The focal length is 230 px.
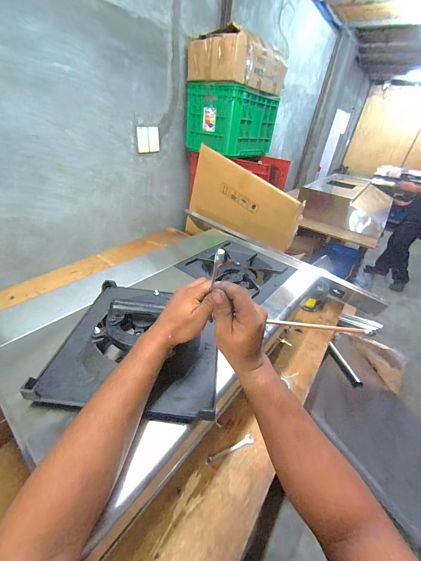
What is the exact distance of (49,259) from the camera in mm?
1057

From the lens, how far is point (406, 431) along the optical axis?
4.290 feet

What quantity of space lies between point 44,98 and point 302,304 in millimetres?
1276

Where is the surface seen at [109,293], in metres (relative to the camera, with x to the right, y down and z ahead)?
(-0.242, 0.030, 0.562)

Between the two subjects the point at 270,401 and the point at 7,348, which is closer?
the point at 270,401

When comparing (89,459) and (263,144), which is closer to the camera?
(89,459)

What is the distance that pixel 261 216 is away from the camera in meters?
1.239

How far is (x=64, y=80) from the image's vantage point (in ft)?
2.826

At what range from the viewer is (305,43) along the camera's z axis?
1.854 m

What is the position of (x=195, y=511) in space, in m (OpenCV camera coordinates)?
(-0.032, 0.496, 0.503)

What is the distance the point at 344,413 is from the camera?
3.847ft

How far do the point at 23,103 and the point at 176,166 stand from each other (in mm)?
757

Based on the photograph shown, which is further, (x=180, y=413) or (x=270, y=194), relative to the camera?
(x=270, y=194)

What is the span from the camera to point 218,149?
1271 mm

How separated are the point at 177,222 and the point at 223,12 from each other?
110.4cm

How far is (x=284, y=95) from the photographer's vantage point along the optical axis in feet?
6.752

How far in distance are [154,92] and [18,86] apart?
57.9cm

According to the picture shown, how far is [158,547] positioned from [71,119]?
1.328m

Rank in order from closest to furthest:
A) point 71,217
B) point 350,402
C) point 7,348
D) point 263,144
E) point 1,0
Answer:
point 7,348
point 1,0
point 71,217
point 350,402
point 263,144

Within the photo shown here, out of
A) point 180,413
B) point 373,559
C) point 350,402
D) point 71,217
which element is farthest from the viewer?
point 350,402

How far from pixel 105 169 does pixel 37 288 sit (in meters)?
0.616

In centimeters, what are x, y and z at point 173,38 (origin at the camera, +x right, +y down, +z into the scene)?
(-17.4, -114.3, 110.7)

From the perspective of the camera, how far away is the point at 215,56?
3.529ft
